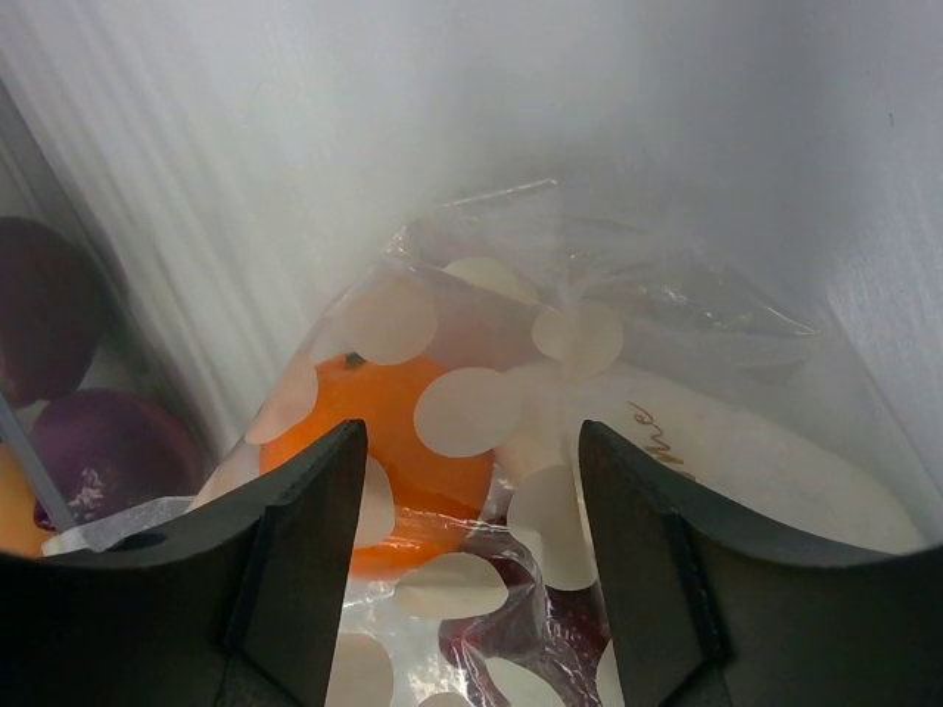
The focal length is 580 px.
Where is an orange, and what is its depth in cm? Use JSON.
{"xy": [439, 492], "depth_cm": 14.8}
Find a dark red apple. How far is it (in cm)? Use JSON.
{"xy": [53, 305], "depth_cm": 25.4}
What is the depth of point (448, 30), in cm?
18.8
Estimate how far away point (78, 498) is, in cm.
23.4
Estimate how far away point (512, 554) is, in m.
0.145
